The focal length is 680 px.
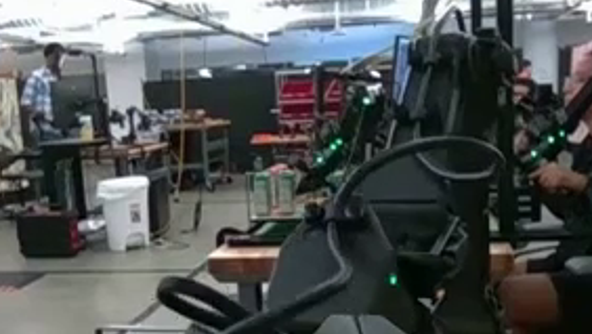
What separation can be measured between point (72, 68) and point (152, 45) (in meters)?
0.688

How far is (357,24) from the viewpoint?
562.4cm

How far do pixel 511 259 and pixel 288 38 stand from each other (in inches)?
168.76

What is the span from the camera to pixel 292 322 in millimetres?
325

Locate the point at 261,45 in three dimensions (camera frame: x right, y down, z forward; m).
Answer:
(-0.288, -0.993, 5.747)

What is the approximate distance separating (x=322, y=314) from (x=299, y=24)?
5.447m

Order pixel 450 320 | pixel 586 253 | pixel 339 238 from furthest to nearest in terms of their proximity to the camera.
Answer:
pixel 586 253
pixel 450 320
pixel 339 238

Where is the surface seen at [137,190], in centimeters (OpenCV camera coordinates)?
(-126.8, 19.4, 545.3)

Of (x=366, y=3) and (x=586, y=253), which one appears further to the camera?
(x=366, y=3)

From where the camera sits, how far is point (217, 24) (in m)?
5.638

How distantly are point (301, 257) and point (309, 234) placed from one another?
0.016 m

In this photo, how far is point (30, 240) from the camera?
17.713ft

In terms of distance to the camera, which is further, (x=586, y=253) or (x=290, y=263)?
(x=586, y=253)

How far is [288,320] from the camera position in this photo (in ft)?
1.062

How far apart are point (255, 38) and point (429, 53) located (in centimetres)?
520.8

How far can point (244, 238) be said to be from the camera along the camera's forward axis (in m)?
1.908

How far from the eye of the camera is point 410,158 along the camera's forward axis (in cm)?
47.2

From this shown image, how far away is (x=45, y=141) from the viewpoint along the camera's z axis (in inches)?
220.77

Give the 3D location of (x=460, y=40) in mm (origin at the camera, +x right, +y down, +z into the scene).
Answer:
(131, -99, 549)

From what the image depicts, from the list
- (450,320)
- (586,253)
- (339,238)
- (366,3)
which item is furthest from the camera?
(366,3)

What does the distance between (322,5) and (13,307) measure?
3.250 m

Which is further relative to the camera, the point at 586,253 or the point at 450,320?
the point at 586,253

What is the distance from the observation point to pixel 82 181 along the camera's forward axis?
5.753 metres
